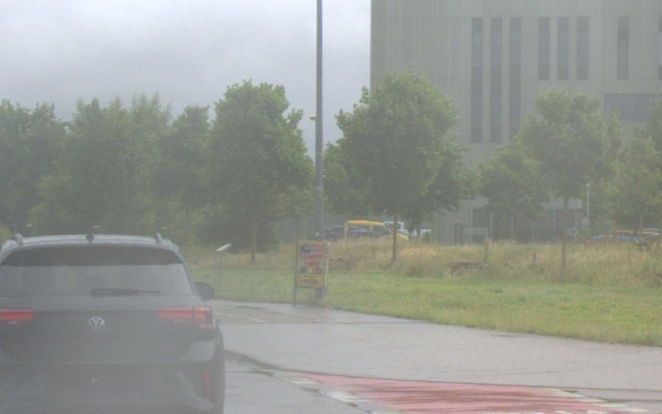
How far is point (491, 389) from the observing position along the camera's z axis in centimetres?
2500

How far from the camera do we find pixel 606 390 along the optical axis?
80.9 ft

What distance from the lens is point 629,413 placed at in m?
21.7

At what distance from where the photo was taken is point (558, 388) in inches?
979

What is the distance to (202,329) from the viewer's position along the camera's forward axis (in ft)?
52.6

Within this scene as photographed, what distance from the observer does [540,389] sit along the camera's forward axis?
24.9 m

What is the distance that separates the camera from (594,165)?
70894mm

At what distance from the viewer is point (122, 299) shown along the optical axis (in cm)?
1592
